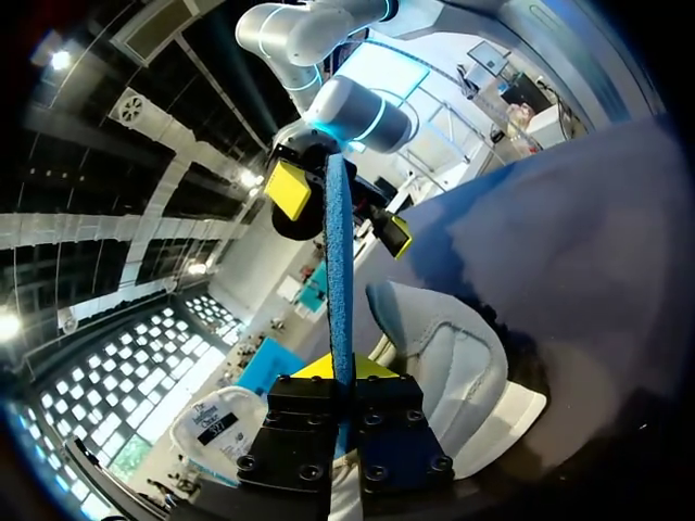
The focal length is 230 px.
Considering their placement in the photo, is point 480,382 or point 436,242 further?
point 436,242

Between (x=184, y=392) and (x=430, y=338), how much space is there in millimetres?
7836

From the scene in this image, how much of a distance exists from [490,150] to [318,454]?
11.392ft

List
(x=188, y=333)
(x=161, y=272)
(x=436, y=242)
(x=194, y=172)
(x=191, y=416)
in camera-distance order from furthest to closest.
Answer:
1. (x=188, y=333)
2. (x=161, y=272)
3. (x=194, y=172)
4. (x=436, y=242)
5. (x=191, y=416)

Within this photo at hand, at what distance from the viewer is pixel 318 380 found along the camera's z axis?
83 mm

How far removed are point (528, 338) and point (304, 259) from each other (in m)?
6.83

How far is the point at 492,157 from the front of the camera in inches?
88.75

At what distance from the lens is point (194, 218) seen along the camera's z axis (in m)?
5.59

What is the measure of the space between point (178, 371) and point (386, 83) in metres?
8.24

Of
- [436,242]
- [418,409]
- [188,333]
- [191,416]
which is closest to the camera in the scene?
[418,409]

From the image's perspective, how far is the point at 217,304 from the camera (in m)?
7.53

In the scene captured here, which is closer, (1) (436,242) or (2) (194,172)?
(1) (436,242)

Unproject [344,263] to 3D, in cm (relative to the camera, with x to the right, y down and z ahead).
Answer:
(0.0, -0.1, 8.3)

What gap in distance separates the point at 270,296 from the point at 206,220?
3.22m

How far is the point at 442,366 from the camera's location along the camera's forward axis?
0.09 m

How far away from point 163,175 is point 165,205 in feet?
2.96

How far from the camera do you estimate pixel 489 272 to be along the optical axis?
0.21 metres

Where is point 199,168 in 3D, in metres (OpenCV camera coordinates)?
(-3.792, -2.513, 4.674)

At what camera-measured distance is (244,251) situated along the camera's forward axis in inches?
282.94

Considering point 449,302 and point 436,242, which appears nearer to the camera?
point 449,302

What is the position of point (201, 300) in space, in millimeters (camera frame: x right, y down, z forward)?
(-5308, 1258, 7190)

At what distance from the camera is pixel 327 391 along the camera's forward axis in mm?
75

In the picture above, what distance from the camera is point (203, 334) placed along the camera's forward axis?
6.56 metres
